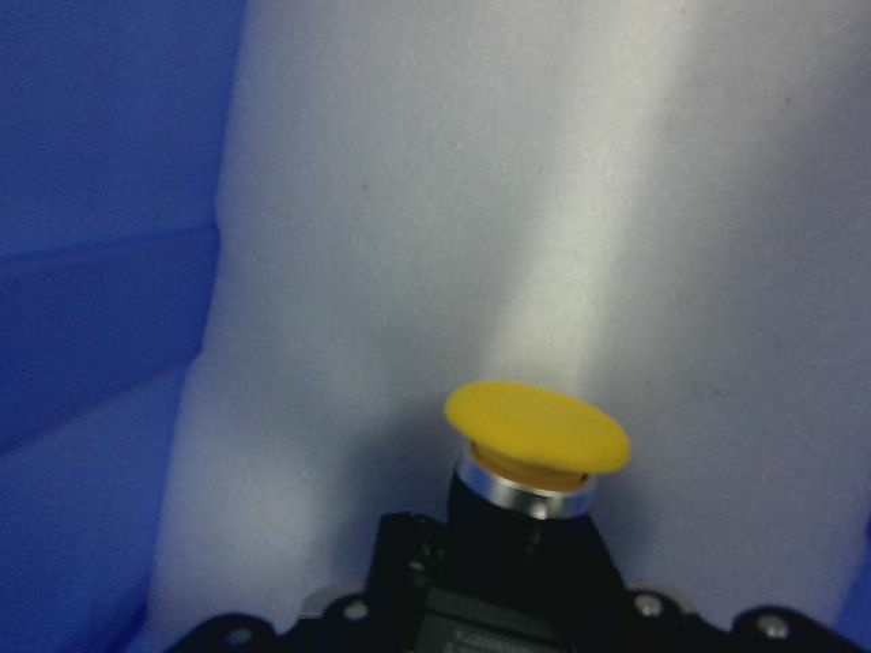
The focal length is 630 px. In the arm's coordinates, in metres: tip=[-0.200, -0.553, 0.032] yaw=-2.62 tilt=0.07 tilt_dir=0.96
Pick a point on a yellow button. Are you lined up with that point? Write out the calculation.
Yellow button: pixel (542, 438)
Where the gripper would land: (484, 554)
Gap right in the picture ≈ 0.014 m
Gap up in the picture ≈ 0.034 m
Picture right, in the arm's axes = (cos(yaw), sin(yaw)) = (cos(-2.62), sin(-2.62)) = (-0.867, -0.498)
Picture up, in the arm's axes = (-sin(yaw), cos(yaw)) = (0.498, -0.867)
Move = gap right × picture right + gap up × picture up = 0.014 × (-0.867, -0.498) + 0.034 × (0.498, -0.867) = (0.005, -0.036) m
Target = tip + move = (-0.200, -0.553) + (0.005, -0.036) = (-0.195, -0.589) m
Length of the move = √(0.005² + (-0.036)²) = 0.036 m
Lined up (within 0.02 m)? 0.036 ≥ 0.02, so no
